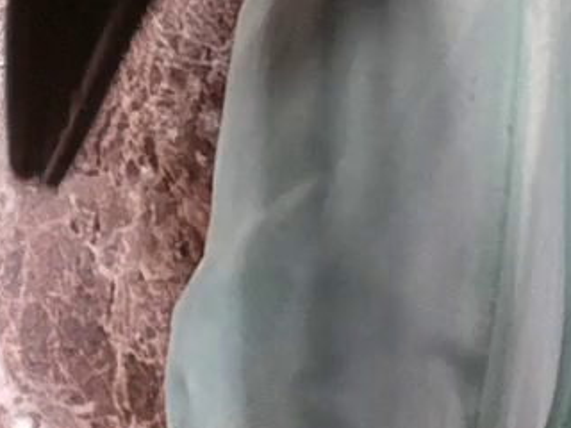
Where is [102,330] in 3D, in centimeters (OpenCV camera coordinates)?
(-3.4, 2.2, 11.0)

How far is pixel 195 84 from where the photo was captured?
4.75 inches

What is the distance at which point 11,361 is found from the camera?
4.16 inches

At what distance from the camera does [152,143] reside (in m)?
0.117

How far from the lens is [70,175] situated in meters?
0.114

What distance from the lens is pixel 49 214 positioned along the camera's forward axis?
111 millimetres

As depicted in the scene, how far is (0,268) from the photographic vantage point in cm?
10.8

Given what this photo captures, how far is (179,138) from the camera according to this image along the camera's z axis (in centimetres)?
11.8

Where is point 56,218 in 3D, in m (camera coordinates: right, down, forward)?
(-0.044, 0.001, 0.111)

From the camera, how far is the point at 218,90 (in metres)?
0.121

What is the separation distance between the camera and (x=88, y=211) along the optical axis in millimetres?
113
